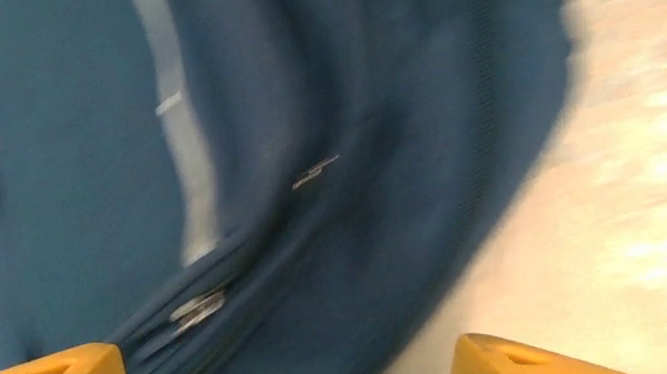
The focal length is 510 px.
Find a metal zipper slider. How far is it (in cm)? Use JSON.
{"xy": [198, 308], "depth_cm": 15.9}
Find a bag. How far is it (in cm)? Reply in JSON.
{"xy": [227, 114], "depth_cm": 16.1}
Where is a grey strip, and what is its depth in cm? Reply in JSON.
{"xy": [181, 126], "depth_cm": 17.5}
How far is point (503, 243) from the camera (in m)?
0.199
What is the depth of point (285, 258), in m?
0.160
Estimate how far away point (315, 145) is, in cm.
15.4
